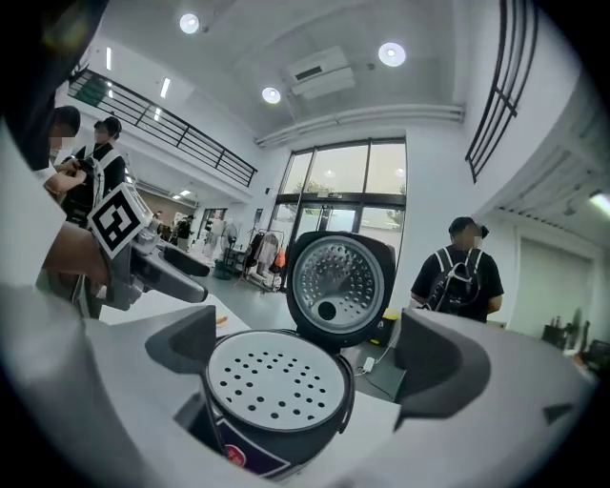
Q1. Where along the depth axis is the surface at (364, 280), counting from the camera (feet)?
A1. Its depth is about 1.0 feet.

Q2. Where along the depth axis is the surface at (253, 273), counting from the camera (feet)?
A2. Its depth is about 13.2 feet.

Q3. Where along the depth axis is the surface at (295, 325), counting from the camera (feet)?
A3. Its depth is about 6.9 feet.

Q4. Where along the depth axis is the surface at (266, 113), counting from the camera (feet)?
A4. Its depth is about 12.9 feet.

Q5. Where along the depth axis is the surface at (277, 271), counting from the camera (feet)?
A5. Its depth is about 11.4 feet.

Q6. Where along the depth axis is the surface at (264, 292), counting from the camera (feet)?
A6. Its depth is about 10.8 feet.

